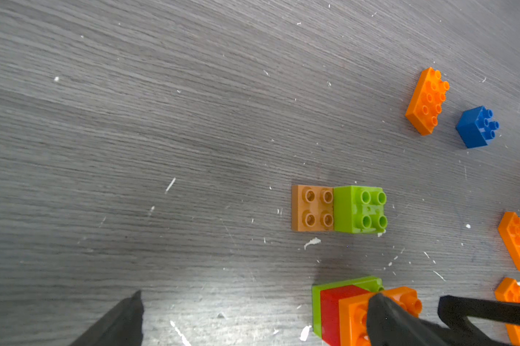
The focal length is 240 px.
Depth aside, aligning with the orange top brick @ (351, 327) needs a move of 6.2 cm to the right and 5.7 cm down.
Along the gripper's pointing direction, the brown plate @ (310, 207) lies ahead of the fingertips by 8.9 cm.
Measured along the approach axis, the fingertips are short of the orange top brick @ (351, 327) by 3.1 cm.
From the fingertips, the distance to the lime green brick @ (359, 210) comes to 11.3 cm.
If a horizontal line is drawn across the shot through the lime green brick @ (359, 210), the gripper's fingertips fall below it.
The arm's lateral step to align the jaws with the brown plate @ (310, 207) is 4.5 cm to the right.
